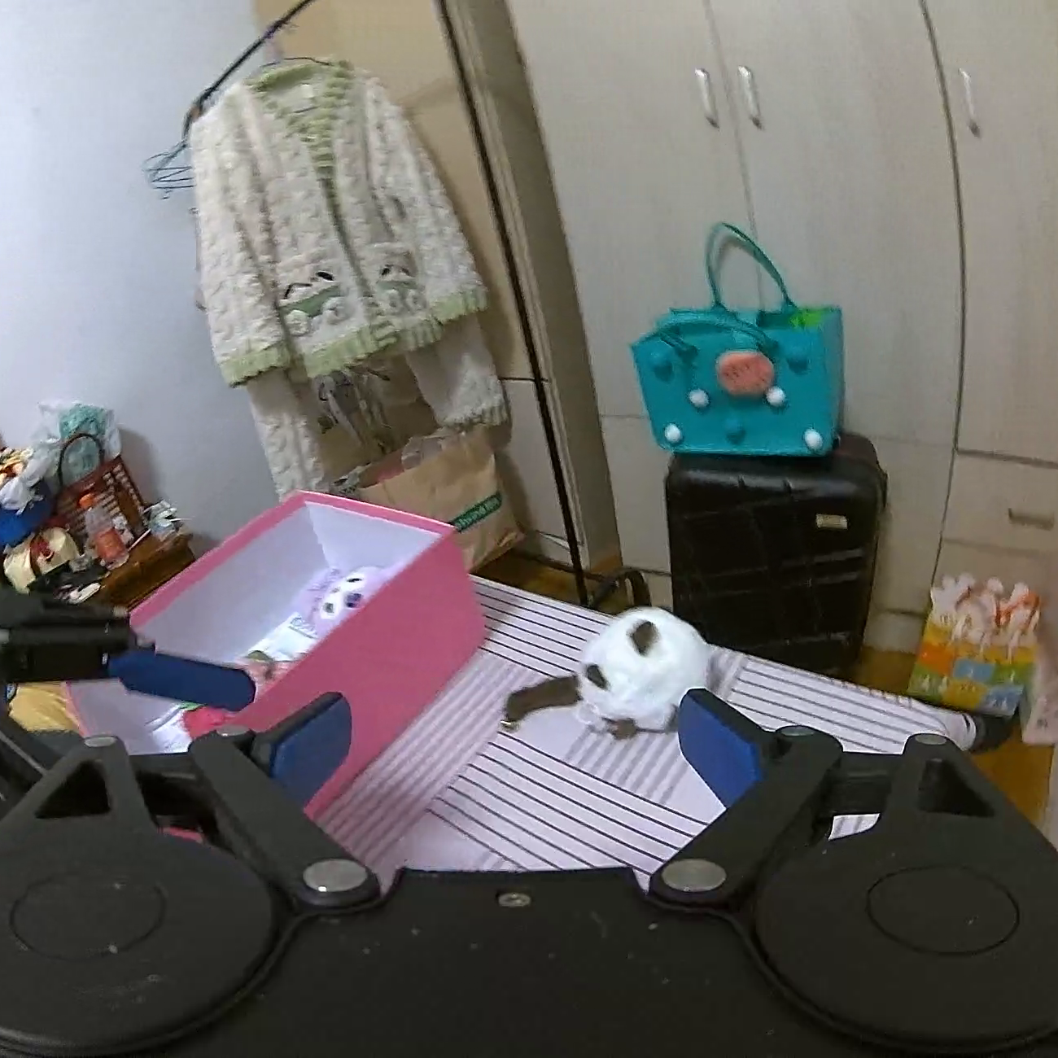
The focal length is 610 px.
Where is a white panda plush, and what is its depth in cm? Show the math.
Location: (636, 674)
Endpoints: (579, 668), (709, 670)
Span in the image = sqrt((709 - 579)**2 + (670 - 668)**2) = 130 px
Physical span ~ 8.2 cm
Depth = focal length * physical span / span in the image = 610 * 8.2 / 130 = 38.5 cm
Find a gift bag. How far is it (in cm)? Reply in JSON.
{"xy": [727, 380], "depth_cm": 81.4}
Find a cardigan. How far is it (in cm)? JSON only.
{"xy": [334, 247], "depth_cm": 100.6}
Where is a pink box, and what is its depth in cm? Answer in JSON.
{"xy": [392, 655], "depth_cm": 40.9}
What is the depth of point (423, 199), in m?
1.07
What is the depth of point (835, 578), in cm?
87.5
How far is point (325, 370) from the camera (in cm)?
108.1
